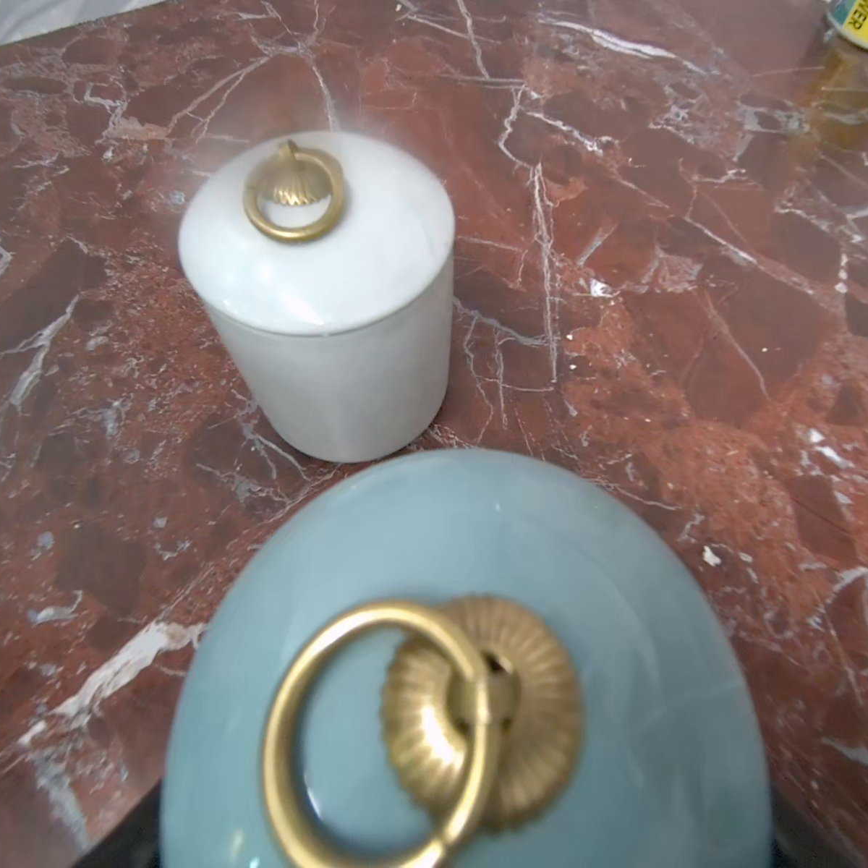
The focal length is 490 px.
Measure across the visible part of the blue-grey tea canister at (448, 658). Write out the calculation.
True size ≈ 7.1 cm
Endpoints: (195, 658), (734, 658)
Size in pixels = 734 - 195 = 539 px
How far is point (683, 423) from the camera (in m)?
0.200
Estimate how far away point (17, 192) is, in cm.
25.1
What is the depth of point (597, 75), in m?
0.321
